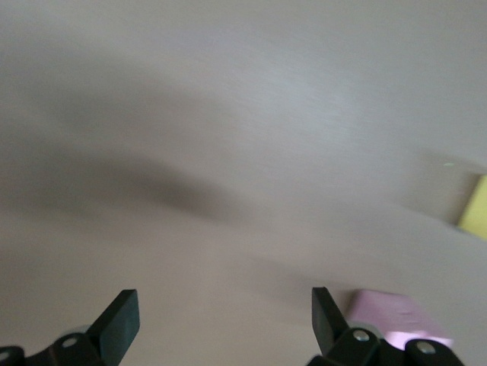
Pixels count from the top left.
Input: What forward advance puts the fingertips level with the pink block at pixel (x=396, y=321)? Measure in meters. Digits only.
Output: 0.107
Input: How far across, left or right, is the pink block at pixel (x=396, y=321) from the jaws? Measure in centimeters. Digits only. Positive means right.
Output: 15.7
